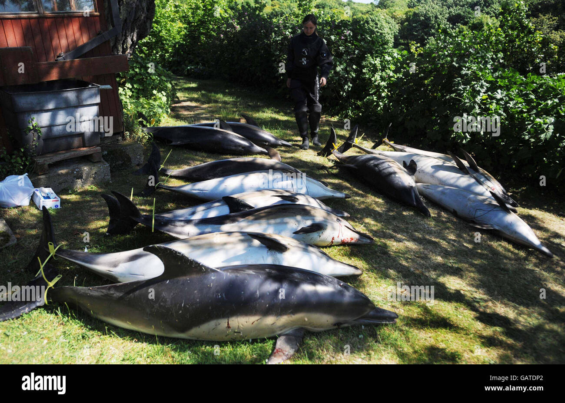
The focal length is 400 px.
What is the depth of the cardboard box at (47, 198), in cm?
495.7
